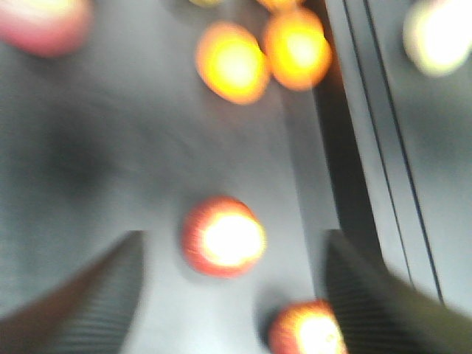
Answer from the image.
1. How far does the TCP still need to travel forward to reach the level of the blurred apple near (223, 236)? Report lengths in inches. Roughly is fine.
7 inches
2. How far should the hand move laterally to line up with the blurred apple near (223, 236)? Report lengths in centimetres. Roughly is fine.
left 1 centimetre
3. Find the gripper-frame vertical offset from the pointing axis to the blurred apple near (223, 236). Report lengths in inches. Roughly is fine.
down 4 inches
